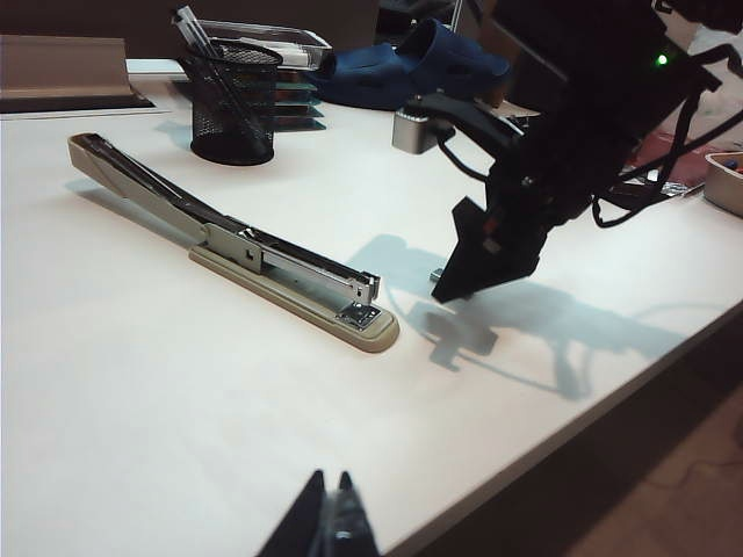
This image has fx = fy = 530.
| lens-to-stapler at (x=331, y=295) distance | 35.9 centimeters. |
